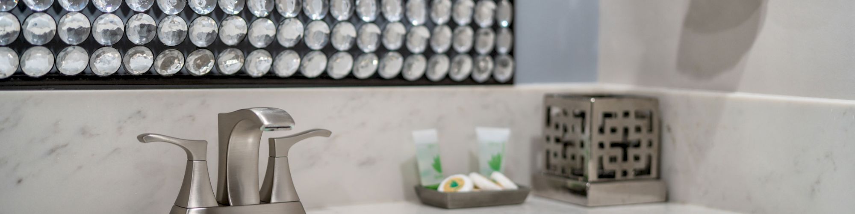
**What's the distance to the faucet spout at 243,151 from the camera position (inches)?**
Maybe 47.1 inches.

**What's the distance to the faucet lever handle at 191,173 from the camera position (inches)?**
Maybe 46.3 inches.

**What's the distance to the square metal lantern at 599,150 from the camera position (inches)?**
Maybe 54.0 inches.

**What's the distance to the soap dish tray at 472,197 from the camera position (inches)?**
Maybe 52.8 inches.

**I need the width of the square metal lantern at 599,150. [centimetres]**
Just about 12.9 centimetres.

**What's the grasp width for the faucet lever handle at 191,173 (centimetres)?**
7.7 centimetres or so.

